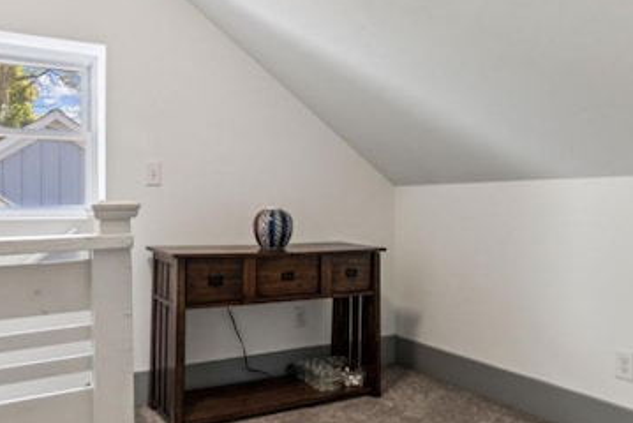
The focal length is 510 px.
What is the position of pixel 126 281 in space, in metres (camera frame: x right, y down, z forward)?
(-0.49, 0.18, 1.26)

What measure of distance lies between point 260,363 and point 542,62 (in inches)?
77.0

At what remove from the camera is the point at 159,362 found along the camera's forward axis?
231cm

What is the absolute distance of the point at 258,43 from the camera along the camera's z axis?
251 centimetres

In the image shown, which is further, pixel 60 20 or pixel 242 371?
pixel 242 371

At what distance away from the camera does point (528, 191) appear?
8.17 feet

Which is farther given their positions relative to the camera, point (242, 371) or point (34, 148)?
point (242, 371)

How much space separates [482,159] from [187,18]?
161 centimetres

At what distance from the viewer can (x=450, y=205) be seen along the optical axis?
288 centimetres

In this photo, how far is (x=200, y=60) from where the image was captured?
254 cm

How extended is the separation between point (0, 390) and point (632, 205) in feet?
8.86

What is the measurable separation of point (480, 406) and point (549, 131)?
4.41ft

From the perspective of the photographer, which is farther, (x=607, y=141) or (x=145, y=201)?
(x=145, y=201)

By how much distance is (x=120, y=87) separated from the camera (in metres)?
2.32

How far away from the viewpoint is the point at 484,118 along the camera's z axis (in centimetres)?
218

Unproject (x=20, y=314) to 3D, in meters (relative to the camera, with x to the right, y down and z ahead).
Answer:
(-0.71, 0.25, 1.15)

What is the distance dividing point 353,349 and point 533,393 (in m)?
0.89

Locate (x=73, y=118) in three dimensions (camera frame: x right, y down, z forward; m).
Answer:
(-1.18, -0.45, 2.35)

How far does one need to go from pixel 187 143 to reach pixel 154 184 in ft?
0.88

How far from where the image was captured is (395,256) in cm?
319

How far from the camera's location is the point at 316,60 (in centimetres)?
239
